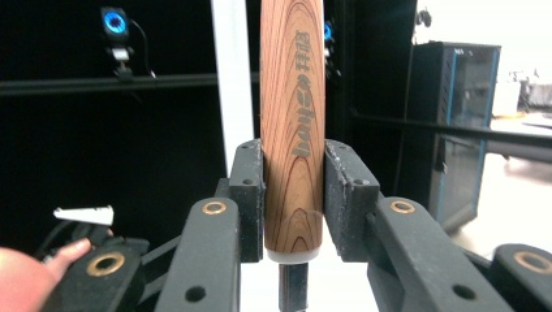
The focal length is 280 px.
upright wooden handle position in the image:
(292, 117)
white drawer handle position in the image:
not in this picture
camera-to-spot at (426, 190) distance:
57.3 inches
